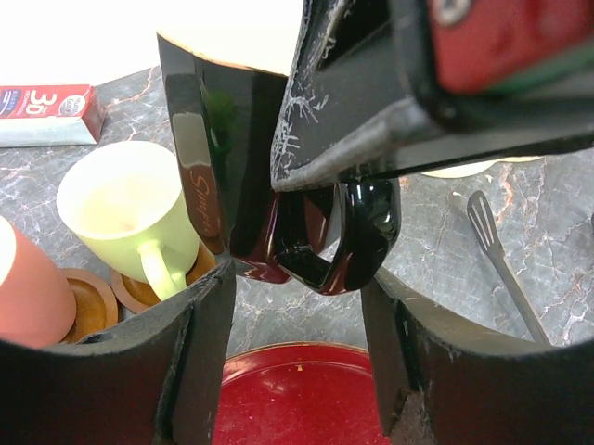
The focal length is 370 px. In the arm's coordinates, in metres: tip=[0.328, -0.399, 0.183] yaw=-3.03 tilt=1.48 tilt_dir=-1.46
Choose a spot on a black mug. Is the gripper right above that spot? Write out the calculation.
Black mug: pixel (223, 167)
Spot straight below the gripper: (297, 271)
Offset right in the image: about -0.023 m
Offset up in the image: about 0.006 m
Image right, in the arm's axes = (cos(yaw), sin(yaw)) = (cos(-3.03), sin(-3.03)) = (-0.994, -0.111)
Image up, in the arm's axes = (-sin(yaw), cos(yaw)) = (0.111, -0.994)
Move = offset right * image right + offset up * image up = -0.023 * (-0.994, -0.111) + 0.006 * (0.111, -0.994) = (0.024, -0.003) m
New position = tip + move = (0.328, -0.399) + (0.024, -0.003) = (0.352, -0.402) m
Length of the move = sqrt(0.024^2 + (-0.003)^2) = 0.024 m
Lined up (within 0.02 m)? 0.024 >= 0.02, so no
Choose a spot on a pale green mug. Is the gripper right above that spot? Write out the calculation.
Pale green mug: pixel (130, 209)
Spot straight below the gripper: (297, 271)
Offset right in the image: about -0.131 m
Offset up in the image: about 0.106 m
Image right, in the arm's axes = (cos(yaw), sin(yaw)) = (cos(-3.03), sin(-3.03)) = (-0.994, -0.111)
Image up, in the arm's axes = (-sin(yaw), cos(yaw)) = (0.111, -0.994)
Move = offset right * image right + offset up * image up = -0.131 * (-0.994, -0.111) + 0.106 * (0.111, -0.994) = (0.142, -0.091) m
New position = tip + move = (0.328, -0.399) + (0.142, -0.091) = (0.470, -0.490) m
Length of the move = sqrt(0.142^2 + (-0.091)^2) = 0.169 m
Lined up (within 0.02 m)? 0.169 >= 0.02, so no
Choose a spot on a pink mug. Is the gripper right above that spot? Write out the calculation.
Pink mug: pixel (27, 287)
Spot straight below the gripper: (297, 271)
Offset right in the image: about -0.167 m
Offset up in the image: about 0.027 m (measured in the arm's xy plane; from this camera angle, the point appears below the landing spot)
Image right, in the arm's axes = (cos(yaw), sin(yaw)) = (cos(-3.03), sin(-3.03)) = (-0.994, -0.111)
Image up, in the arm's axes = (-sin(yaw), cos(yaw)) = (0.111, -0.994)
Move = offset right * image right + offset up * image up = -0.167 * (-0.994, -0.111) + 0.027 * (0.111, -0.994) = (0.169, -0.008) m
New position = tip + move = (0.328, -0.399) + (0.169, -0.008) = (0.497, -0.407) m
Length of the move = sqrt(0.169^2 + (-0.008)^2) = 0.169 m
Lined up (within 0.02 m)? 0.169 >= 0.02, so no
